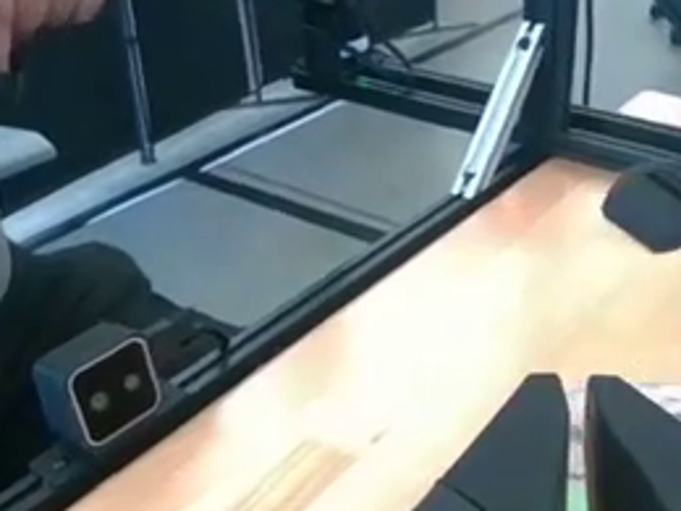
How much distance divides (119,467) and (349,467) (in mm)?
117

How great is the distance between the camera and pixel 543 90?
2.574 feet

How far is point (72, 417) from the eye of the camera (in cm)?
44.2

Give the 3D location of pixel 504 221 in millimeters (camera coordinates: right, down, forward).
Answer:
(136, -28, 704)

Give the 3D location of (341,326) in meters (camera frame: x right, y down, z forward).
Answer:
(0.003, 0.047, 0.577)

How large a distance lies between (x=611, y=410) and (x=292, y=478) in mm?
376

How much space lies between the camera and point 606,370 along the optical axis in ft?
1.693

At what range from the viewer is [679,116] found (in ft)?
2.799

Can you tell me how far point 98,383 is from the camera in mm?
445

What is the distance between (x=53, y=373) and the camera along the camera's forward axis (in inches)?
17.27

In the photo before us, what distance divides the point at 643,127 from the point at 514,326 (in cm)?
32.9

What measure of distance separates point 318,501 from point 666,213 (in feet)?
0.789

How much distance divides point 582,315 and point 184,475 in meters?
0.279

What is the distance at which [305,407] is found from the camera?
503 mm

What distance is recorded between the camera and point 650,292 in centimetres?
59.0

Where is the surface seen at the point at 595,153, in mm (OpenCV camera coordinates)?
(240, -97, 789)

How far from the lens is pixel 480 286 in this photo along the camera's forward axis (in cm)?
61.4

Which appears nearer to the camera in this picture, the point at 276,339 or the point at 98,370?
the point at 98,370

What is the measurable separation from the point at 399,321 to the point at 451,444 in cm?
13.1
